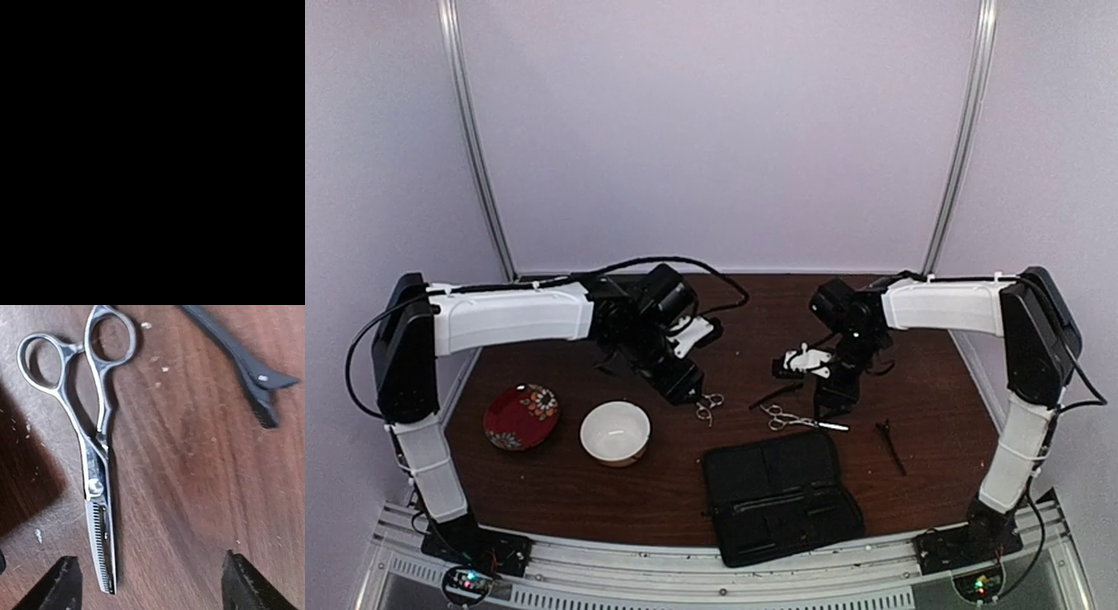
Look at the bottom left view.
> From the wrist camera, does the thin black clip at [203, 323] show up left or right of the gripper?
right
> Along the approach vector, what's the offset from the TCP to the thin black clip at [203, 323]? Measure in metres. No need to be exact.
about 0.07 metres
